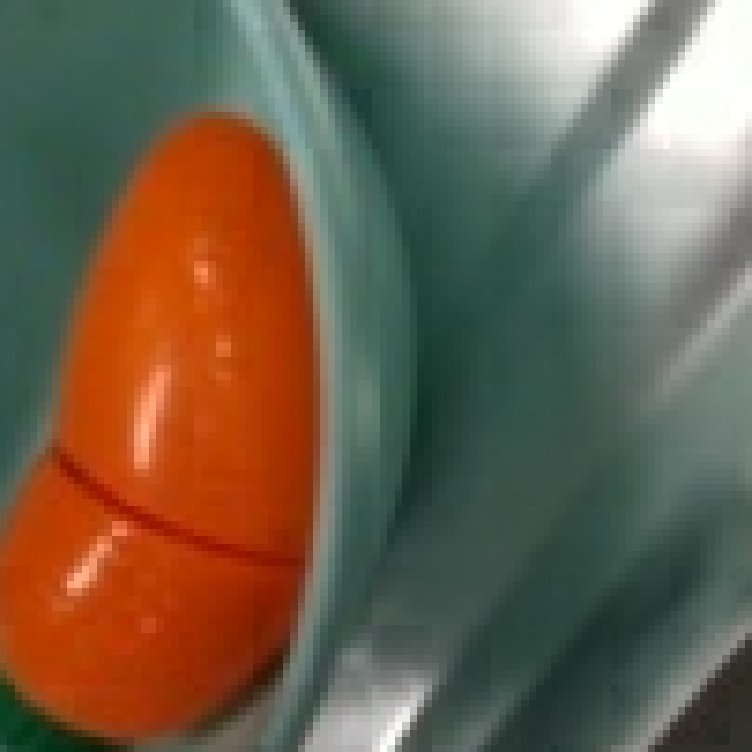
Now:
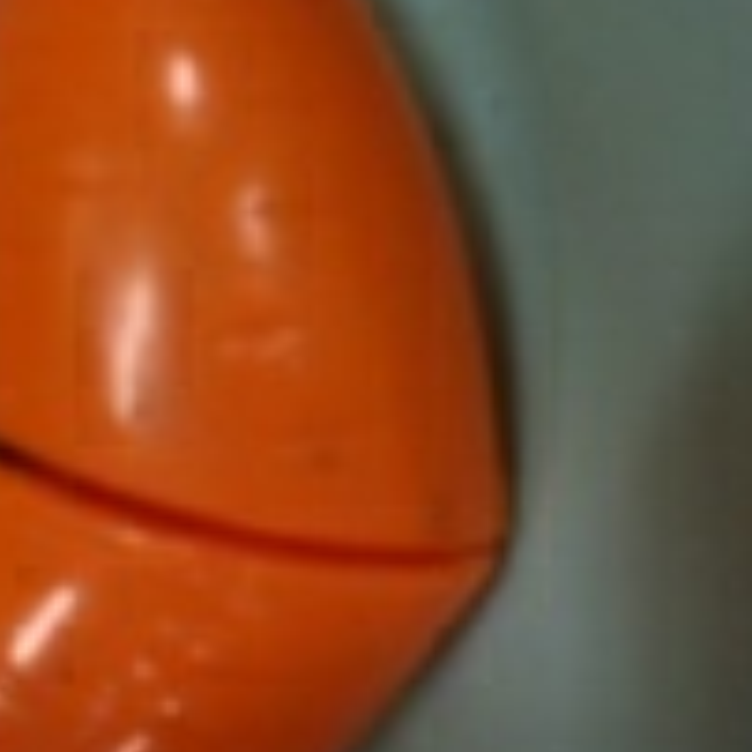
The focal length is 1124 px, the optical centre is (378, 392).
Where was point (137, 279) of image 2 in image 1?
[141, 389]
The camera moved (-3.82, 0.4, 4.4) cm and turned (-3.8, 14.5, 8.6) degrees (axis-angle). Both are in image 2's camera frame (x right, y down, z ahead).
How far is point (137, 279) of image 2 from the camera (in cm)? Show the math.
Same point in image 1: (141, 389)
Lens distortion: small
Without the rotation = (141, 389) rotated by (3.8, -14.5, -8.6) degrees = (-183, 372)
Parallax in x = -183 - 137 = -320 px
Pixels from centre = -183 - 378 = -561 px
Depth = (focal length × move right - pixels from centre × move ahead) / parallax = (1124 × (-3.82) - (-561) × 4.4) / (-320) = (-4293.68 - (-2468.4)) / (-320) = -1825.28 / (-320) = 5.7 cm
